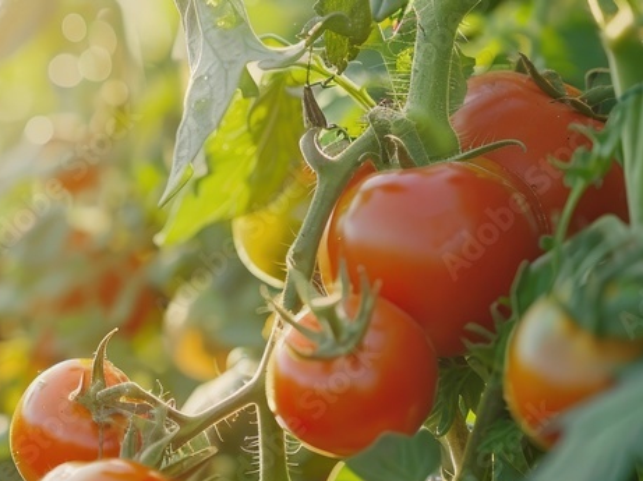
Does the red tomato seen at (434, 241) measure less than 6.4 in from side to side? Yes
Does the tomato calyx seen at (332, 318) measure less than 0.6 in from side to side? No
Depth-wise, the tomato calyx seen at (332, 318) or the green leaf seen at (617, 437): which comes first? green leaf
